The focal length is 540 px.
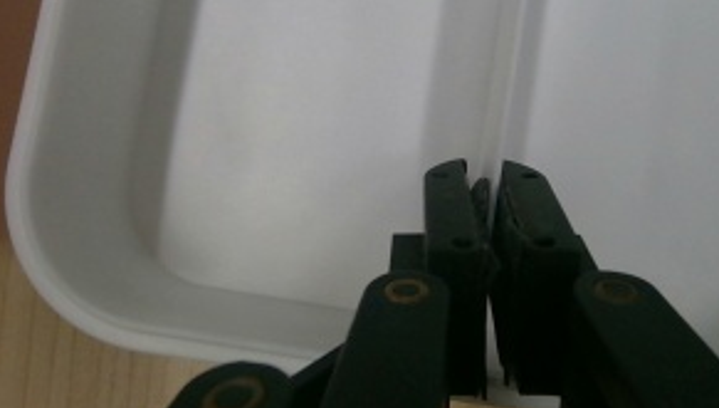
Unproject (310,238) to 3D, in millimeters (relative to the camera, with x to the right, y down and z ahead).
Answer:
(-15, 11, 174)

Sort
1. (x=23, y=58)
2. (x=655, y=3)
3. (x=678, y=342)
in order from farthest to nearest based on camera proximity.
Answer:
(x=655, y=3), (x=23, y=58), (x=678, y=342)

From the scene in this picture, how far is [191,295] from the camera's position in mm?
170

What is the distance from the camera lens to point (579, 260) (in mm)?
76

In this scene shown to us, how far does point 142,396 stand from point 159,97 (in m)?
0.094

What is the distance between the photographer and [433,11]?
6.84 inches

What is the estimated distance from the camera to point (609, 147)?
17.1cm

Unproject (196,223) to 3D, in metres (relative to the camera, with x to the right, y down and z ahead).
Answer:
(-0.051, 0.006, 0.179)

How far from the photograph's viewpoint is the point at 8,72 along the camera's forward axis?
0.138m

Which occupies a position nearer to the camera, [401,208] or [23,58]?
[23,58]

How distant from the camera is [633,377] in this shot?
0.181 ft

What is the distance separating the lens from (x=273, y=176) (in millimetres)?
177

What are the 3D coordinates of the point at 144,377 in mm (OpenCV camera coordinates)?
(-67, 54, 181)

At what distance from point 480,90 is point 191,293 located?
0.364ft

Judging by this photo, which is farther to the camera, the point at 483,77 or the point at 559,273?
the point at 483,77

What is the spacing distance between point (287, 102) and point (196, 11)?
0.140 ft

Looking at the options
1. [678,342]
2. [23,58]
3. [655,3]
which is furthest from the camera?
[655,3]

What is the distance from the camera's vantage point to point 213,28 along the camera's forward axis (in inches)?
7.11

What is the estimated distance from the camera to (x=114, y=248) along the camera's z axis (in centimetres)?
16.9

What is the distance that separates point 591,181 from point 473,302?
0.112m

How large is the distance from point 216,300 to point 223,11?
93mm

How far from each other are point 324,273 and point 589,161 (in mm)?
94
